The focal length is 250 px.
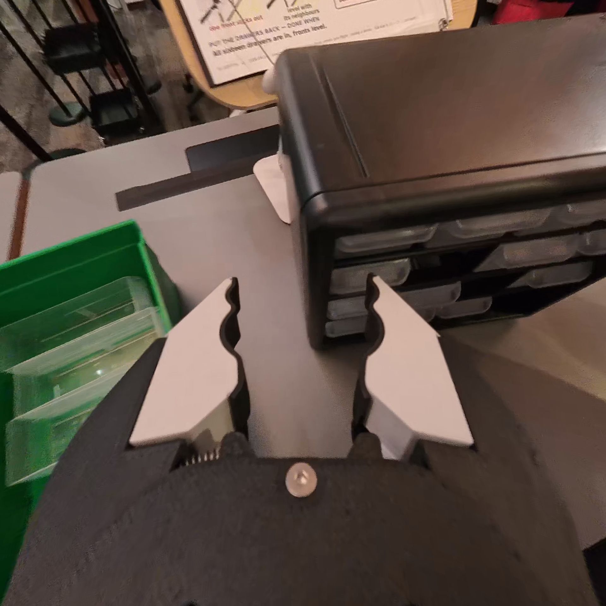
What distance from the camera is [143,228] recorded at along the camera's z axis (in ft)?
1.291

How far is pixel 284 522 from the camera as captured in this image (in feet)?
0.143

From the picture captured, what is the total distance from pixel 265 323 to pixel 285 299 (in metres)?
0.041

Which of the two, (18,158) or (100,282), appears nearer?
(100,282)

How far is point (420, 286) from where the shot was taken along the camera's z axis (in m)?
0.203

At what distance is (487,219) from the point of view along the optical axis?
12.7 centimetres

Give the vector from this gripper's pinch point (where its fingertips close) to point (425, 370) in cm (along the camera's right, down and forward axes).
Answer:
(3.7, 3.6, -7.5)

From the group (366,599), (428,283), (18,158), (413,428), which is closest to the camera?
(366,599)

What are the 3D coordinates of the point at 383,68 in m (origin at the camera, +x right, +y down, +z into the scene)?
(0.050, -0.145, 0.157)

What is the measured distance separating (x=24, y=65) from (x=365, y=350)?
3556 mm

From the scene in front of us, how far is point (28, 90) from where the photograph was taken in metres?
1.903

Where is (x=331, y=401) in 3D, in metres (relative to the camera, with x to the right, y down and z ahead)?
(0.031, 0.107, 0.276)

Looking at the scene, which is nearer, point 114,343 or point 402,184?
point 402,184

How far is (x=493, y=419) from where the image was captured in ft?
0.208

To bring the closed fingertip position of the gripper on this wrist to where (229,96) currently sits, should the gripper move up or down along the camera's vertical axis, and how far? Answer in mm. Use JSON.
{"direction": "up", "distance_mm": 185}

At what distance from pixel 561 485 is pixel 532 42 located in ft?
1.173

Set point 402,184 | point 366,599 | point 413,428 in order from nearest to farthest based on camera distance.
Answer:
1. point 366,599
2. point 413,428
3. point 402,184

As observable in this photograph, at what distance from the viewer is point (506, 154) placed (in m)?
0.120

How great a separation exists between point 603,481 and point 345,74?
40.6 centimetres

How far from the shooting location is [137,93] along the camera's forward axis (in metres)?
1.497

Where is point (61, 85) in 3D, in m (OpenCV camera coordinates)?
(-1.838, -1.656, 1.932)

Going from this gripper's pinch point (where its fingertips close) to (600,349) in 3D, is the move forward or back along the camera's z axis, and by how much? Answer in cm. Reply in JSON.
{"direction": "forward", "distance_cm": 13.8}

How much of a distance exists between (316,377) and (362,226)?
0.209 metres

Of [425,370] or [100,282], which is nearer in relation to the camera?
[425,370]

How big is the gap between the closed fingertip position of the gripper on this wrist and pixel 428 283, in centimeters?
11.2

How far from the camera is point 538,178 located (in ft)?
0.370
